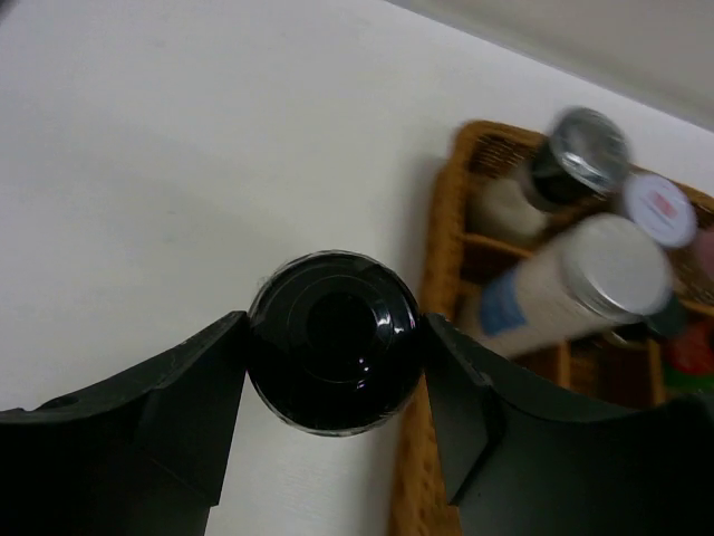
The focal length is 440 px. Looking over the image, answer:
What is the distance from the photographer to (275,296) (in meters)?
0.136

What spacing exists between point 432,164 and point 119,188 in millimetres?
282

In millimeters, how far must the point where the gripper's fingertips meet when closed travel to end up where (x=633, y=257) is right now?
185

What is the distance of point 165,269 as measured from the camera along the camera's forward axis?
1.092 feet

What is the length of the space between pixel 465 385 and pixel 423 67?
46.1 centimetres

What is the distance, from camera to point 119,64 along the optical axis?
0.387m

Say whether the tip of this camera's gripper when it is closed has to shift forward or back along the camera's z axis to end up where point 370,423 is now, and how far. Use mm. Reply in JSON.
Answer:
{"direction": "back", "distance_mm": 18}

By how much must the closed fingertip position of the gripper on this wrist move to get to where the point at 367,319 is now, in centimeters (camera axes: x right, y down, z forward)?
(1.0, -0.3, -1.7)

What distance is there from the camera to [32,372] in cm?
28.8

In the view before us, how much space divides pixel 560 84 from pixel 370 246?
343mm

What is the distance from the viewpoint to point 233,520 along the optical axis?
0.285 m

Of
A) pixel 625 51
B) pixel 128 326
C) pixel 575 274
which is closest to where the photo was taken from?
pixel 575 274

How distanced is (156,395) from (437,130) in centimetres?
42.6

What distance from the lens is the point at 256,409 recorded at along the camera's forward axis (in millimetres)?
313

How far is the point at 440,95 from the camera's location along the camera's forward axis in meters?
0.467

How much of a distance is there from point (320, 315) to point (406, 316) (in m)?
0.027

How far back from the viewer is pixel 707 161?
536 mm

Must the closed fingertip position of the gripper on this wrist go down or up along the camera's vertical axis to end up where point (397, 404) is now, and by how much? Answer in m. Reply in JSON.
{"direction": "down", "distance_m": 0.023}

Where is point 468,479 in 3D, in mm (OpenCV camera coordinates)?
(25, 43, 91)

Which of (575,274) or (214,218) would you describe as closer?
(575,274)

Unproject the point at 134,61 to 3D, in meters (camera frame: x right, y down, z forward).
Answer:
(-0.195, -0.193, 0.391)

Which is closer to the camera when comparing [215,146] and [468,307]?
[468,307]

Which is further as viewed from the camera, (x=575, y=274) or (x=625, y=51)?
(x=625, y=51)

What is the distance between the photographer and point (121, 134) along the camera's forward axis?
0.363 m

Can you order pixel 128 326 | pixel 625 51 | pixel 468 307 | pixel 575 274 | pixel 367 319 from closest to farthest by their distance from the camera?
pixel 367 319 < pixel 575 274 < pixel 128 326 < pixel 468 307 < pixel 625 51

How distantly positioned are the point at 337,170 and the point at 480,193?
130 mm

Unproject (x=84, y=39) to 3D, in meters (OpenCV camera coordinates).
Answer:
(-0.238, -0.211, 0.387)
